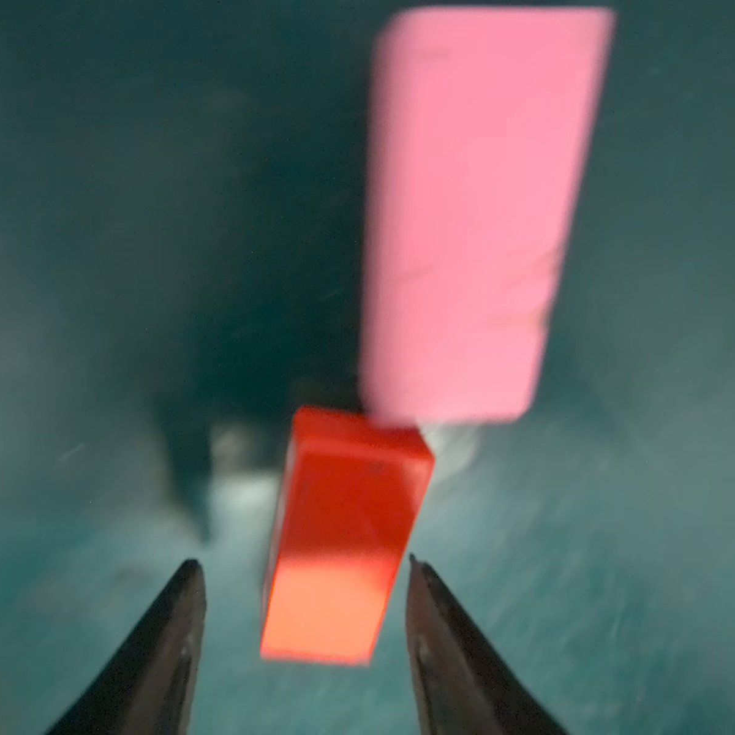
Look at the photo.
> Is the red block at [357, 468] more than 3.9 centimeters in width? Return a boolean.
False
